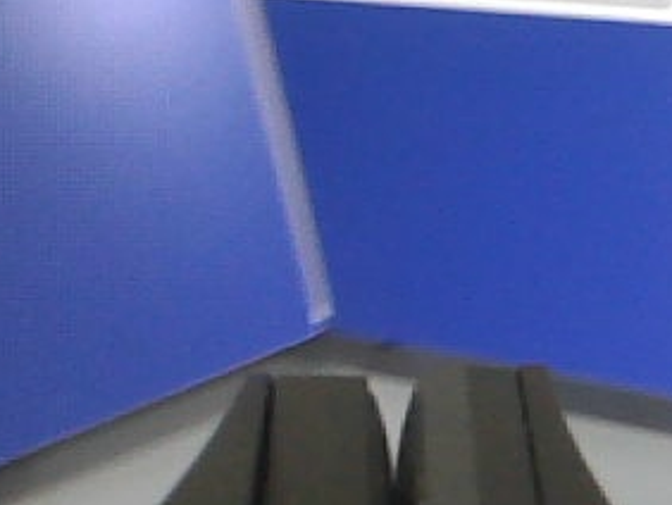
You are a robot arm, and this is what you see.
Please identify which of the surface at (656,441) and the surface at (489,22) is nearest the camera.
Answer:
The surface at (489,22).
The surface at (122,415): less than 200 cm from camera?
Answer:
Yes.
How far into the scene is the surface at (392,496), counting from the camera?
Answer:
10.1 cm.
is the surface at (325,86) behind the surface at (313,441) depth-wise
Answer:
Yes.
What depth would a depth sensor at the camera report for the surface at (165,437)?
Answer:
130.3 cm.
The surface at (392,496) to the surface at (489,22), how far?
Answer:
85.9 cm.
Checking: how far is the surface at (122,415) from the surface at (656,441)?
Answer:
57.5 cm.
